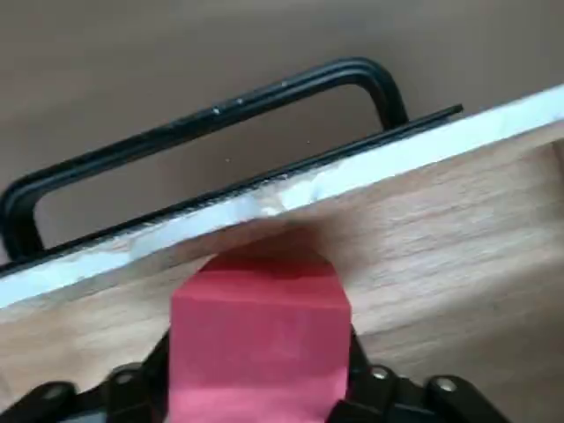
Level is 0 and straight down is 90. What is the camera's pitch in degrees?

Around 82 deg.

